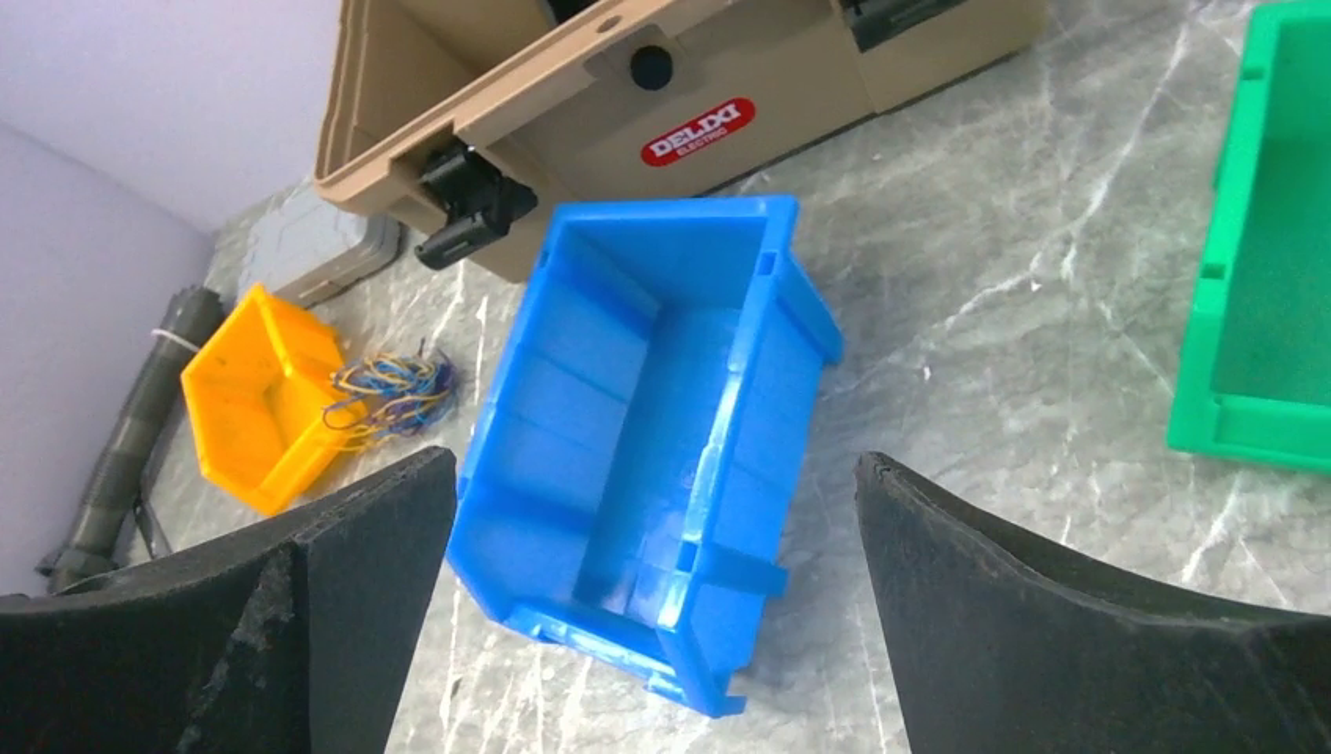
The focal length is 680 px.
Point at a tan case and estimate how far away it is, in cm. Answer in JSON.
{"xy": [459, 69], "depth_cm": 57.6}
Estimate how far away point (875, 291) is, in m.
0.406
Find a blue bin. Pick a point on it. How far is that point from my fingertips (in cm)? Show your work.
Where the fingertips would meet: pixel (651, 459), depth ≈ 14.9 cm
Blue bin: pixel (625, 486), depth ≈ 44.3 cm
Forward = object depth - fingertip depth = 44.3 - 14.9 = 29.4 cm
Right of the fingertips ≈ -2.8 cm
Down from the fingertips ≈ 5.4 cm
Distance = sqrt(forward^2 + right^2 + down^2) = sqrt(29.4^2 + (-2.8)^2 + 5.4^2) = 30.0 cm
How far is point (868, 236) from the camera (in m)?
0.421
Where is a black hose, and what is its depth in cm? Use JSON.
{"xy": [192, 321], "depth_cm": 77.0}
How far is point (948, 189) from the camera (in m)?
0.405
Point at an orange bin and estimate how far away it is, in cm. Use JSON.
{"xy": [256, 384], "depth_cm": 67.4}
